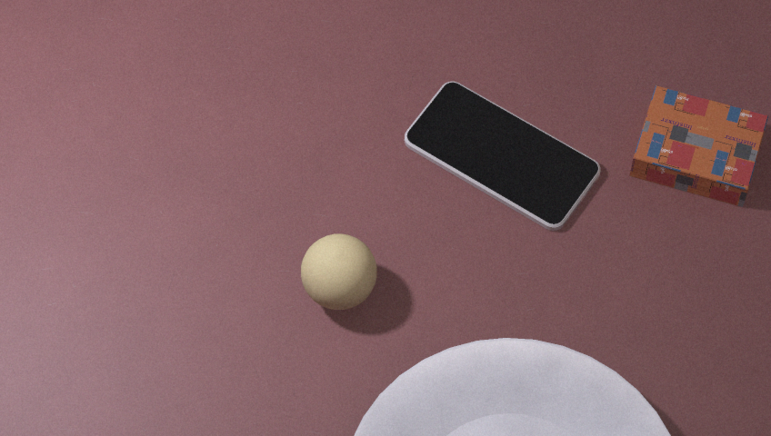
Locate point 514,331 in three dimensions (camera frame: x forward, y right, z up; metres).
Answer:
(1.483, 0.096, -0.085)

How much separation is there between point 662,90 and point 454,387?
11.71 inches

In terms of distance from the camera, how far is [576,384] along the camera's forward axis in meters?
1.445

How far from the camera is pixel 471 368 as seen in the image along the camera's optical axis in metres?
1.450

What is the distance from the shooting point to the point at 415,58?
160.0cm

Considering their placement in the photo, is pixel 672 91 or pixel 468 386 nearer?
pixel 468 386

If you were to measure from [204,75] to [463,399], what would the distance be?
1.150 feet

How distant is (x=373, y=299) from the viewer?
149.6 cm

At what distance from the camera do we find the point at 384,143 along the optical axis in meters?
1.562

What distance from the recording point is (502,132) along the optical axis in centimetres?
155.7

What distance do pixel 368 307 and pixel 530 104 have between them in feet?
0.725

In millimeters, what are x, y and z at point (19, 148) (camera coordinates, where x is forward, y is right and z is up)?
(1561, -288, 55)

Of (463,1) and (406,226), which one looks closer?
(406,226)

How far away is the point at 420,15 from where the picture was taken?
162.0 cm

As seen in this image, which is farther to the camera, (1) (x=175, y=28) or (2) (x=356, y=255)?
(1) (x=175, y=28)

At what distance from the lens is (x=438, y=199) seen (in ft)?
5.045

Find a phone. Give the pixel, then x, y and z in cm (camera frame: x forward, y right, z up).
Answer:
(503, 155), at (154.7, 9.2, 4.9)

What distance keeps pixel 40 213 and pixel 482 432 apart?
384 millimetres
